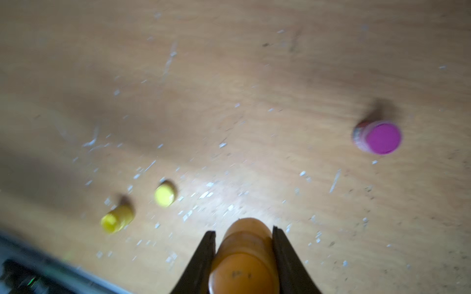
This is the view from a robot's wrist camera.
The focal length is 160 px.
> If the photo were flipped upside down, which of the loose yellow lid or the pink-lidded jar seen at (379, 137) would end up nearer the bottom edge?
the pink-lidded jar
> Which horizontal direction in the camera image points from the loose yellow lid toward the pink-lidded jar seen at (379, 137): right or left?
right
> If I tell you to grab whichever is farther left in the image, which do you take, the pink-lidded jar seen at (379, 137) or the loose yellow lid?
the loose yellow lid
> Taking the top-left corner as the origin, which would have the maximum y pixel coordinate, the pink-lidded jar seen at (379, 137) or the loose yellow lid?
the loose yellow lid
